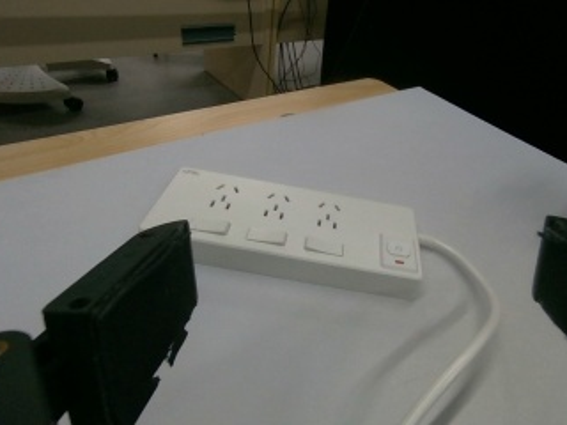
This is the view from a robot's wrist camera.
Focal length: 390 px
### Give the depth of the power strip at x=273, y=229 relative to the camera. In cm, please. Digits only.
29.9

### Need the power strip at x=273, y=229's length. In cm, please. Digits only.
21.1

